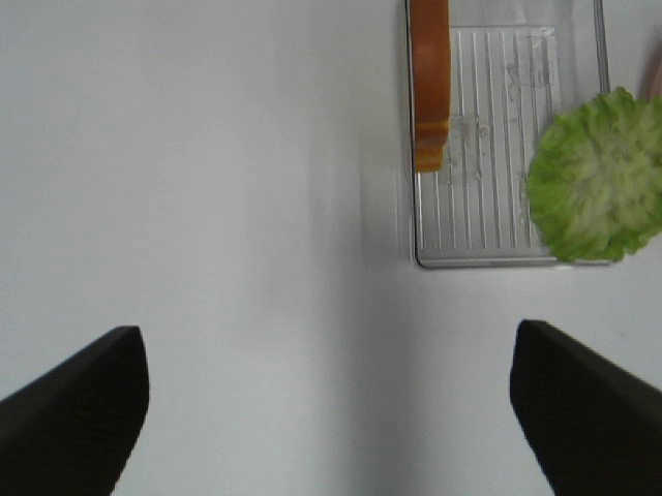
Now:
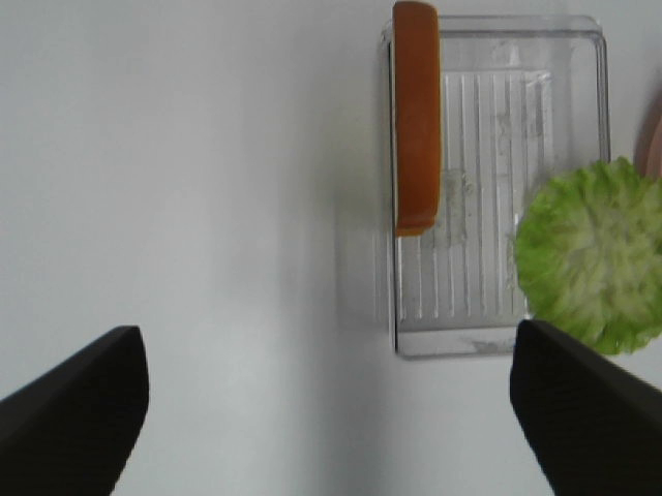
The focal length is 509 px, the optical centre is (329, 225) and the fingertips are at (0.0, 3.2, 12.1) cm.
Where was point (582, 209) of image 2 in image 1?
[587, 141]
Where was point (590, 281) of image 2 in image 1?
[596, 204]
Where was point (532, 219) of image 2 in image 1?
[541, 157]
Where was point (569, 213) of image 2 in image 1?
[575, 146]
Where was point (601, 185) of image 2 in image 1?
[602, 116]
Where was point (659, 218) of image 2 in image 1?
[655, 135]
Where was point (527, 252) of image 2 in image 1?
[537, 188]
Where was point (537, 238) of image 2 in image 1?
[547, 174]
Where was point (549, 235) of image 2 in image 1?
[558, 169]
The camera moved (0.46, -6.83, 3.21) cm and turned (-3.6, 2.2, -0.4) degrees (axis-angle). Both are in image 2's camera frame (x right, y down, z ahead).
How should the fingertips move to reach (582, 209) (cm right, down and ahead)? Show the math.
Match in image 1: (587, 141)
Lens distortion: small
Without the rotation = (587, 141) rotated by (3.6, -2.2, 0.4) degrees = (567, 111)
Shift in y = 111 − 209 = -98 px
Pixels from centre = 111 − 225 = -114 px
Depth = (focal length × move down − pixels from centre × move ahead) / shift = (509 × (-6.83) − (-114) × 3.21) / (-98) = (-3476.47 − (-365.94)) / (-98) = -3110.53 / (-98) = 31.7 cm
Right of the camera ≈ 15.6 cm
Down from the camera ≈ -1.0 cm
From the fingertips = (right, down, depth) − fingertips = (15.6, -1.0, 31.7) − (0.0, 3.2, 12.1) = (15.6, -4.2, 19.6) cm
Between the fingers? no
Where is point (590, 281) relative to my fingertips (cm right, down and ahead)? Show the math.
Match in image 1: (596, 204)
Lens distortion: small
Without the rotation = (596, 204) rotated by (3.6, -2.2, 0.4) degrees = (573, 174)
Shift in y = 174 − 281 = -107 px
Pixels from centre = 174 − 225 = -51 px
Depth = (focal length × move down − pixels from centre × move ahead) / shift = (509 × (-6.83) − (-51) × 3.21) / (-107) = (-3476.47 − (-163.71)) / (-107) = -3312.76 / (-107) = 31.0 cm
Right of the camera ≈ 15.7 cm
Down from the camera ≈ 3.4 cm
From the fingertips = (right, down, depth) − fingertips = (15.7, 3.4, 31.0) − (0.0, 3.2, 12.1) = (15.7, 0.2, 18.9) cm
Between the fingers? no
